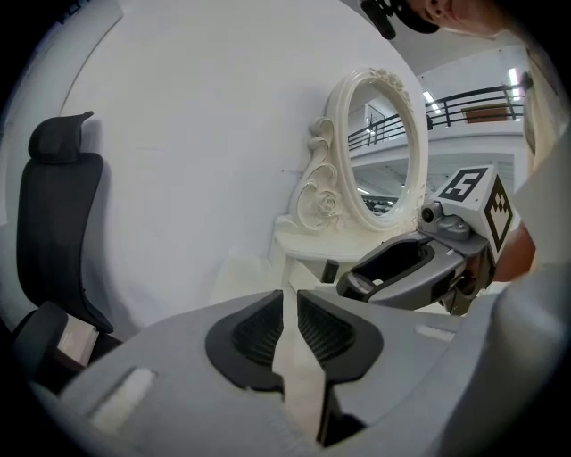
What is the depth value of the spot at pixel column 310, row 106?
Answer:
327 mm from the camera.
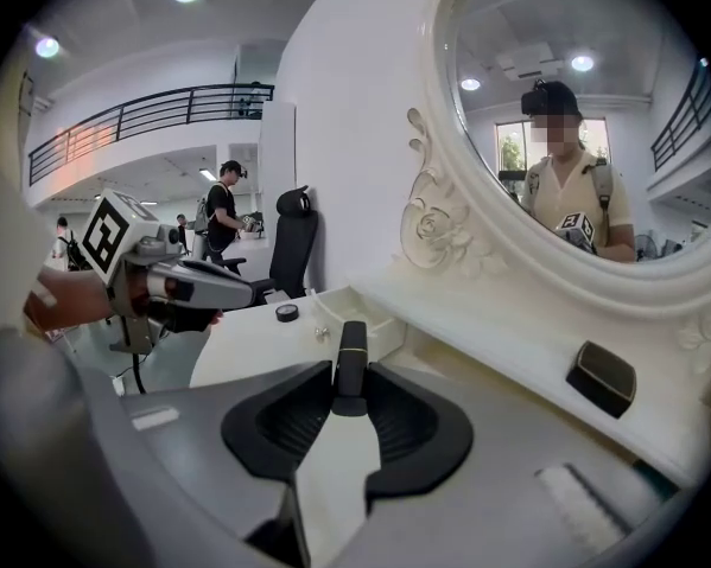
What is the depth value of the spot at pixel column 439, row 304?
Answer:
242 mm from the camera.
